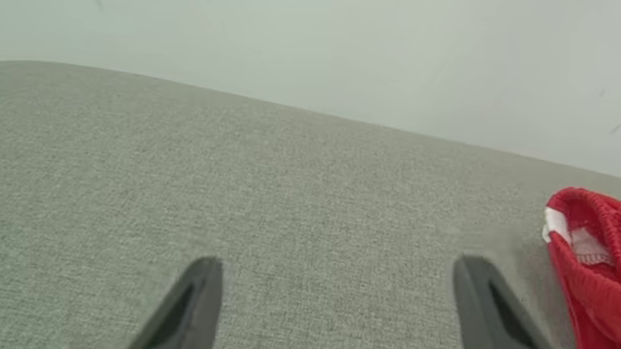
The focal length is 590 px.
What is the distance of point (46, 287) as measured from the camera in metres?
0.23

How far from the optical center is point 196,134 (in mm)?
376

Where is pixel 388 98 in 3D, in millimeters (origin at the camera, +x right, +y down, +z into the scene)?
(79, -77, 605)

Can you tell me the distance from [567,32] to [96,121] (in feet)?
1.44

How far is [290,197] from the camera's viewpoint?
1.041 feet

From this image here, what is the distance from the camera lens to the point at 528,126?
1.995 feet

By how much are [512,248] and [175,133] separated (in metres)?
0.21

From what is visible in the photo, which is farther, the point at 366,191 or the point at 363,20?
the point at 363,20

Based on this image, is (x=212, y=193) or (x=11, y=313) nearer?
(x=11, y=313)

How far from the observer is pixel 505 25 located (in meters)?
0.56

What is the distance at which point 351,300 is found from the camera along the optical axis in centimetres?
25.1

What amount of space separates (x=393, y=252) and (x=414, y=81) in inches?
13.49

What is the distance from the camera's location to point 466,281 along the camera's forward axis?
99 millimetres

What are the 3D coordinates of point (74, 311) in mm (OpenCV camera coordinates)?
(-92, 54, 226)

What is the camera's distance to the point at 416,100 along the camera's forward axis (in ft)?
1.98

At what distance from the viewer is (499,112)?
1.978 ft

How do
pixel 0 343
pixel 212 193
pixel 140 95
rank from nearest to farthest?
pixel 0 343 → pixel 212 193 → pixel 140 95

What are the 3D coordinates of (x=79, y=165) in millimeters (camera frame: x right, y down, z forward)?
(-124, -4, 318)

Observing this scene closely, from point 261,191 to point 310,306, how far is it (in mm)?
92

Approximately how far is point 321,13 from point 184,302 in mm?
512

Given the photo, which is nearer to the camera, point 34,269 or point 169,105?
point 34,269

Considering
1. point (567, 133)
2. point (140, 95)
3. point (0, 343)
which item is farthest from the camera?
point (567, 133)

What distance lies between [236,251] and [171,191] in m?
0.06
